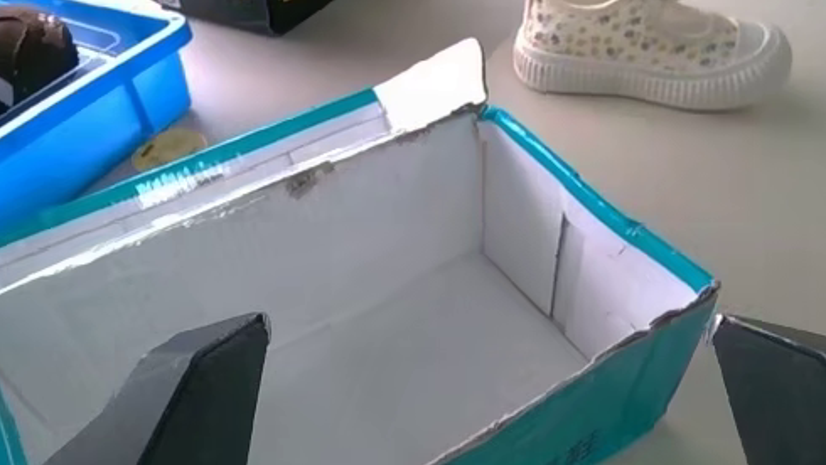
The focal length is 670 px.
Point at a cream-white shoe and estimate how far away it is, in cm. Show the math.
Location: (612, 32)
Edge pixels: (526, 7), (785, 38)
Apparent size = sqrt((785 - 526)^2 + (38 - 7)^2) = 261 px
Real size: about 15.5 cm
Distance from the camera = focal length * real size / apparent size = 670 * 15.5 / 261 = 39.8 cm
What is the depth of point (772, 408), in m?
0.087
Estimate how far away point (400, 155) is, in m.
0.271
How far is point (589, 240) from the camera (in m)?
0.251
